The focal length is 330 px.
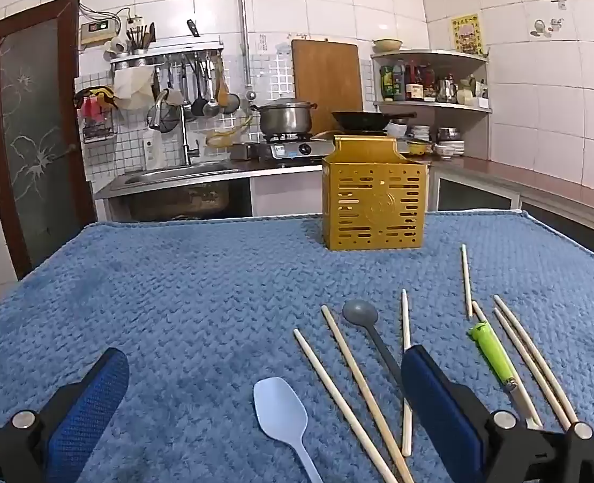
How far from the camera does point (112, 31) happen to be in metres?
1.280

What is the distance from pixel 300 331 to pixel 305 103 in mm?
1335

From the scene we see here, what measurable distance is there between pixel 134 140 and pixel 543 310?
1804 mm

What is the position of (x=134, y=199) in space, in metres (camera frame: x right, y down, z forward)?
(-0.642, -0.174, 1.201)

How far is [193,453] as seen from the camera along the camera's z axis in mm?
173

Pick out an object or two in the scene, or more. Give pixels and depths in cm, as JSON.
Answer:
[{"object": "yellow holder", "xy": [374, 195], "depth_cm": 46.7}]

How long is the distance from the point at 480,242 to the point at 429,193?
44.84 inches

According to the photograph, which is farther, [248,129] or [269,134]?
[248,129]

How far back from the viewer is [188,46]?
1414 mm

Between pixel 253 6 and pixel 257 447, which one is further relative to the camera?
pixel 253 6

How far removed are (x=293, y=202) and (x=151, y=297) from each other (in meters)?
1.077

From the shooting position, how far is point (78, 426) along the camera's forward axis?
0.201ft

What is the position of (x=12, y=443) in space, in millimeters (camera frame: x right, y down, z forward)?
(-62, 45, 42)

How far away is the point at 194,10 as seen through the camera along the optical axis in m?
1.425

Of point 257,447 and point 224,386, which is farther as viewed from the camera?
point 224,386

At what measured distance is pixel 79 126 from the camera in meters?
1.414

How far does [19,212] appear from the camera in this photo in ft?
4.675

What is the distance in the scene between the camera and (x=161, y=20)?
138.3cm
